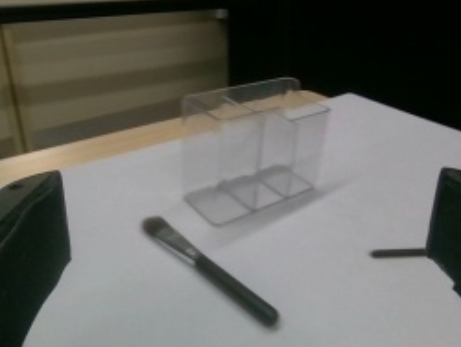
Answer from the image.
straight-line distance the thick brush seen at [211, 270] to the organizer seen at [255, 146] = 0.11 m
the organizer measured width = 0.13 m
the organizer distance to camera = 0.33 m
